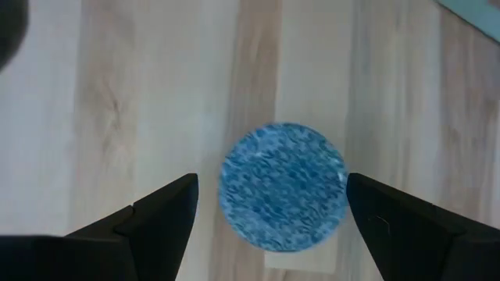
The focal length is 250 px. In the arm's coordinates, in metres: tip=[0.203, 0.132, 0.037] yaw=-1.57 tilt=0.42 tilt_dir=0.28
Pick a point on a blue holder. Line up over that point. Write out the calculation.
Blue holder: at (283, 186)
Going straight down, the gripper lands at: (275, 185)
Offset right in the picture ≈ 0.003 m
Offset up in the picture ≈ 0.000 m
Picture right, in the arm's axes = (cos(yaw), sin(yaw)) = (cos(-1.57), sin(-1.57)) = (0.001, -1.000)
Picture up, in the arm's axes = (-sin(yaw), cos(yaw)) = (1.000, 0.001)
Move = offset right × picture right + offset up × picture up = 0.003 × (0.001, -1.000) + 0.000 × (1.000, 0.001) = (0.000, -0.003) m
Target = tip + move = (0.203, 0.132) + (0.000, -0.003) = (0.203, 0.129) m
Distance to move = √(0.000² + (-0.003)²) = 0.003 m
Lined up before moving (within 0.02 m)? 0.003 < 0.02, so yes
